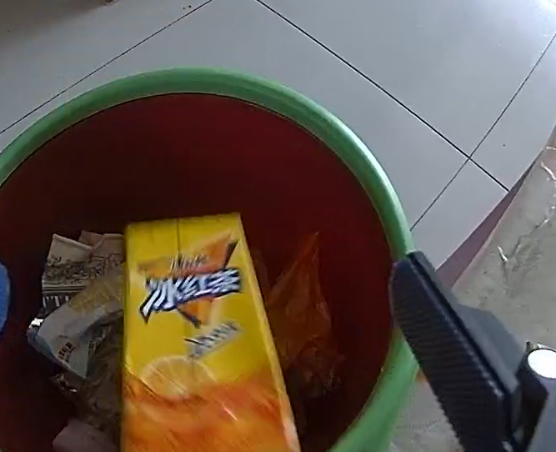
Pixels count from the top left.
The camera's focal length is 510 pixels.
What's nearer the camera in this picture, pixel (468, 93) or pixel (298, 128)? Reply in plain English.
Closer: pixel (298, 128)

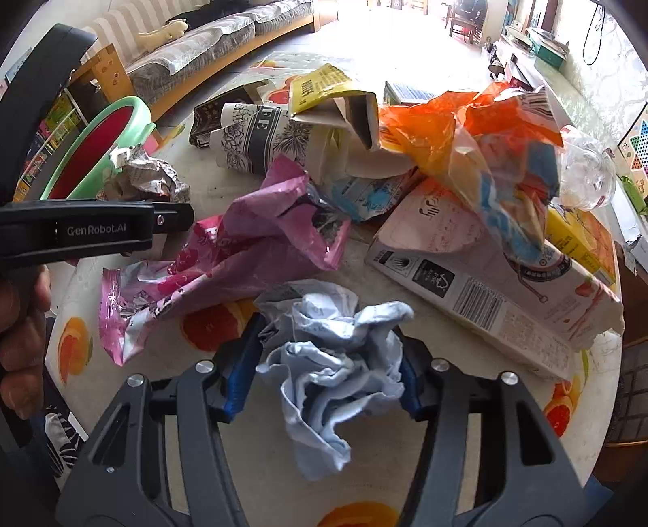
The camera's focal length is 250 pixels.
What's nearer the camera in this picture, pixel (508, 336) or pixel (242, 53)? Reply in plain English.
Closer: pixel (508, 336)

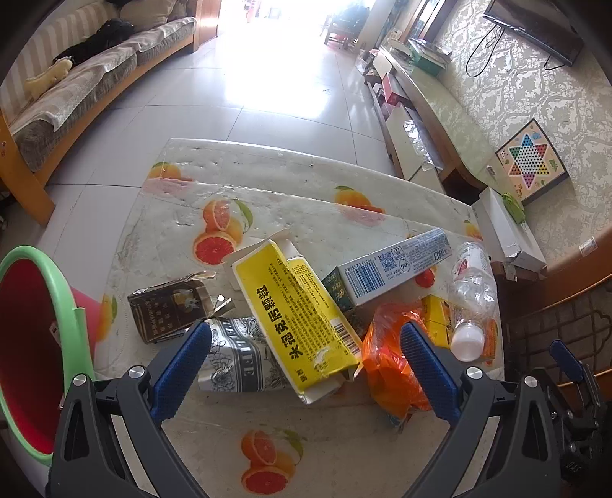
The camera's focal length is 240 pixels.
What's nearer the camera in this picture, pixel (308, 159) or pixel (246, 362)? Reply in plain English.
Closer: pixel (246, 362)

